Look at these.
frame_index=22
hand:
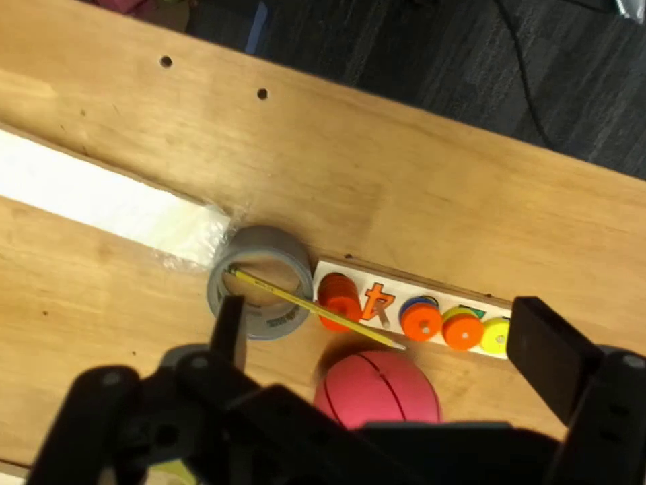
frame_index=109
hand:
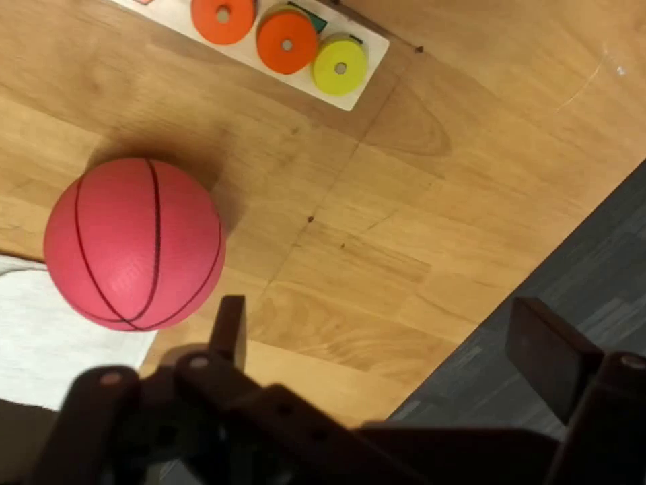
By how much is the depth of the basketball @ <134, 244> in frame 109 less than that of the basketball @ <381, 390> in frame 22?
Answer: 13.1 cm.
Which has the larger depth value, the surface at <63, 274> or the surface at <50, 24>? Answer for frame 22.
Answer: The surface at <63, 274>.
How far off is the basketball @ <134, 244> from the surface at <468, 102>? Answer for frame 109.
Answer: 26.0 cm.
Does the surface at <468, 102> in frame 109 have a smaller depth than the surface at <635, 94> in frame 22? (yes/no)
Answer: Yes.
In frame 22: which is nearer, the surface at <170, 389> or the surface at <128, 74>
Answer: The surface at <170, 389>.
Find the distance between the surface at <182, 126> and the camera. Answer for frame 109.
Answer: 35.2 cm.
